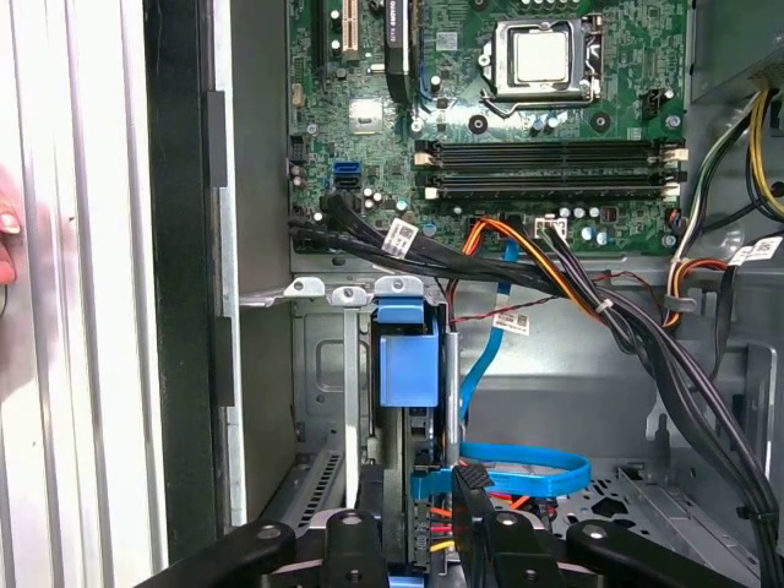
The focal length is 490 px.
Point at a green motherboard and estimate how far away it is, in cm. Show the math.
Location: (344, 115)
Edge pixels: (289, 127), (682, 127)
Apparent span = 682 - 289 = 393 px
True span ≈ 24.6 cm
Depth = focal length * true span / apparent span = 490 * 24.6 / 393 = 30.7 cm
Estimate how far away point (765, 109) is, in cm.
27.9
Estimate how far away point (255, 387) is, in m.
0.26
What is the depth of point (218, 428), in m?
0.17
